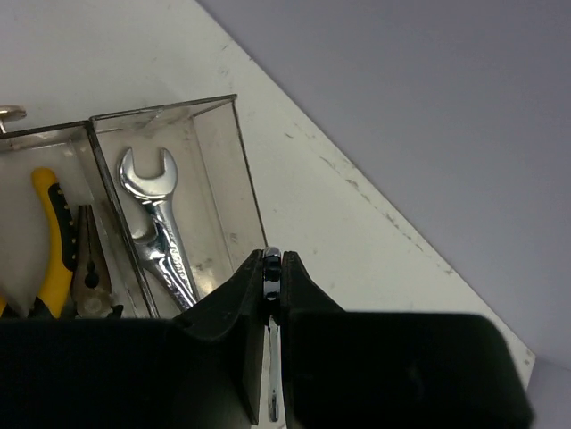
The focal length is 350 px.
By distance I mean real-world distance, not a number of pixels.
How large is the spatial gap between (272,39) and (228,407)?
0.822 feet

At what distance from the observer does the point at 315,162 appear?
12.59 inches

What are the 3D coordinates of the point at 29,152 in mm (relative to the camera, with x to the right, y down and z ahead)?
(-144, -37, 192)

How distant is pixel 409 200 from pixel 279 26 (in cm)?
22.1

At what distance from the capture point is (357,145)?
0.326 metres

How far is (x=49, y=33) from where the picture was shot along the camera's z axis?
0.192m

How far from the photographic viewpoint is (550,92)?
0.192 meters

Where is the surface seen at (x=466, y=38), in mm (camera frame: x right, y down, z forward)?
(96, -97, 185)

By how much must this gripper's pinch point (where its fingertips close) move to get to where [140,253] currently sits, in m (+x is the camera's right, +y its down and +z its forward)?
(-0.091, 0.006, 0.078)

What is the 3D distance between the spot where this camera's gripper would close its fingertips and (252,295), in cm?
5.4

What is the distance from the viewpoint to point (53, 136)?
0.174 metres

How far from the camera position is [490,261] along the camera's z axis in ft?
1.359

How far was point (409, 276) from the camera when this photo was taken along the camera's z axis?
42.2cm

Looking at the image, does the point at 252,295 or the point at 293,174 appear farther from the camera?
the point at 293,174

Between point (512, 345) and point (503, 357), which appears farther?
point (512, 345)

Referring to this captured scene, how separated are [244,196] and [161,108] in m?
0.074

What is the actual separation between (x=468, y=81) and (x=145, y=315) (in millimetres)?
250

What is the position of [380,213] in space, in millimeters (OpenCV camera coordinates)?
(101, -7, 380)

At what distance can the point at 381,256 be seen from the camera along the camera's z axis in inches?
15.23

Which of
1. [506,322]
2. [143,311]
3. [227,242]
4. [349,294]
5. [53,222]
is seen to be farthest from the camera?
[506,322]

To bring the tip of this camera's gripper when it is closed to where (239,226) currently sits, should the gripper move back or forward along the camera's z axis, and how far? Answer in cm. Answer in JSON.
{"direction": "forward", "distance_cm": 9.4}

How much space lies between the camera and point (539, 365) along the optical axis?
0.761 metres

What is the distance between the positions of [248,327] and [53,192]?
0.529ft

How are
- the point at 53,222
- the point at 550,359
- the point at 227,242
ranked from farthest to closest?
the point at 550,359
the point at 227,242
the point at 53,222

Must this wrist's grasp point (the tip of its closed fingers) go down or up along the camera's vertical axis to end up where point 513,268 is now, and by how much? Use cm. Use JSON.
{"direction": "down", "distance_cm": 4.1}

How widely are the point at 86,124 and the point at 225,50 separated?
13.6 cm
